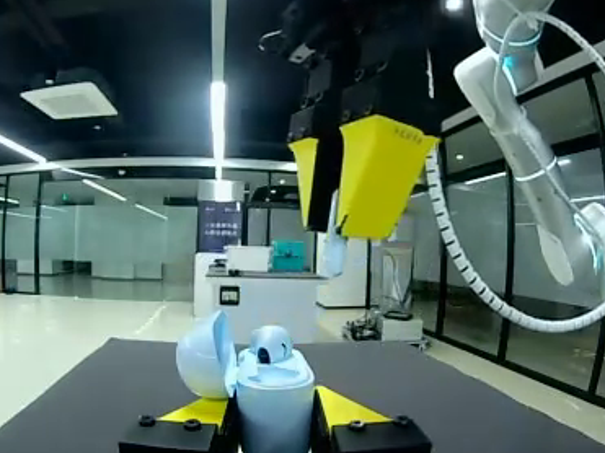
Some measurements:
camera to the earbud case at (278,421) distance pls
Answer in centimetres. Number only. 9.1
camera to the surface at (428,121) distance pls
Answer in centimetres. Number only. 9.6
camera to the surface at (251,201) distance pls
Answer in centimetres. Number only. 461.1
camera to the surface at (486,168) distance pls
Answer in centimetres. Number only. 303.6
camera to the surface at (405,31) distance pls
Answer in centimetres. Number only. 9.6
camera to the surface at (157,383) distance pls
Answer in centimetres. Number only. 45.8
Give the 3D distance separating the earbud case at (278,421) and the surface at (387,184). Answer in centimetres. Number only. 7.9
